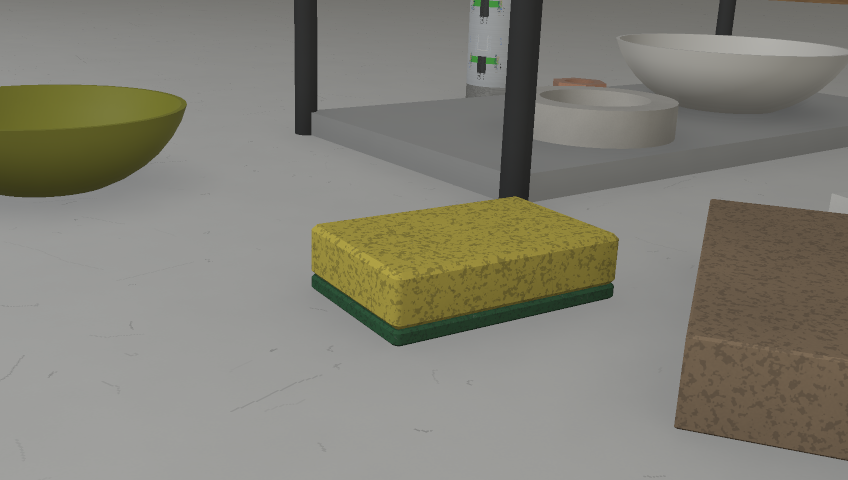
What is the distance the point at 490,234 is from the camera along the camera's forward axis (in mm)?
354

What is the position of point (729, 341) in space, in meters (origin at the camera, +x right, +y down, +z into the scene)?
(0.086, 0.029, 0.254)

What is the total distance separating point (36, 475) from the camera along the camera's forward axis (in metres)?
0.232

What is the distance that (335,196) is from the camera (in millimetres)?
505

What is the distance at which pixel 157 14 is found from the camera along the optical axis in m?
1.752

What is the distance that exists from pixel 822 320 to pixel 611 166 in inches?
10.91

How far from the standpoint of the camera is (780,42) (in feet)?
2.665

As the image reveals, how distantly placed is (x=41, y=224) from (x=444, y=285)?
0.744 feet

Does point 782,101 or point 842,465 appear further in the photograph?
point 782,101

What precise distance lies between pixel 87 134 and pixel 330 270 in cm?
17.3

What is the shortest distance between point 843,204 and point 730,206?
0.070 m

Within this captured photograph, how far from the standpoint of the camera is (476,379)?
293 mm

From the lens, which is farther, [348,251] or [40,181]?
[40,181]

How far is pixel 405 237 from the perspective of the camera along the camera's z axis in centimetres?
34.7

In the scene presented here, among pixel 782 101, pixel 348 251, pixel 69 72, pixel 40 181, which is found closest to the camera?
pixel 348 251

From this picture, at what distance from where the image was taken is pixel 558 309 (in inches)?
13.89

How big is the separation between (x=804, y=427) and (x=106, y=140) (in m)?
0.348

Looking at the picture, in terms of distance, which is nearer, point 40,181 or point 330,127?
point 40,181

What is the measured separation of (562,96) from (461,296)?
0.364 m

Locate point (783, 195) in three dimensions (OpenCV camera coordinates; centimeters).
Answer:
(21.6, -2.7, 54.3)

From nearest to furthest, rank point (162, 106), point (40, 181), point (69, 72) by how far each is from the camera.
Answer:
1. point (40, 181)
2. point (162, 106)
3. point (69, 72)

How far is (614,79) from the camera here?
1044 mm

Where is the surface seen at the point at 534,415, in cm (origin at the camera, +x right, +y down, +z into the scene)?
(3.3, 5.3, 27.2)
